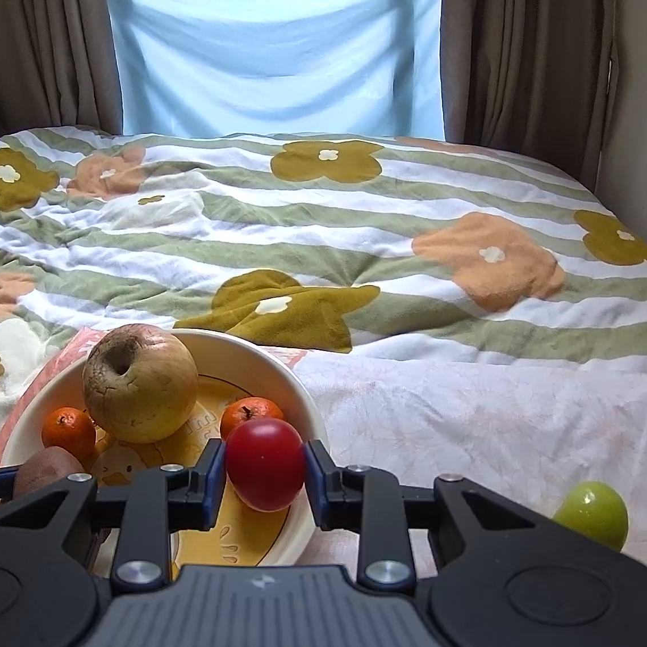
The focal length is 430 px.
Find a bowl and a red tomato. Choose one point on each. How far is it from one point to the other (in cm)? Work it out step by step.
Bowl: pixel (226, 360), depth ~ 28.4 cm
Red tomato: pixel (263, 452), depth ~ 13.0 cm
Gap in the image plane ~ 3.5 cm
Depth gap = 28.4 - 13.0 = 15.4 cm
Total distance = sqrt(gap in the image plane**2 + depth gap**2) = sqrt(3.5**2 + 15.4**2) = 15.8 cm
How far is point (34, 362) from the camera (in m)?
0.617
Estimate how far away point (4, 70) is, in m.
1.051
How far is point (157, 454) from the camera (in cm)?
25.9
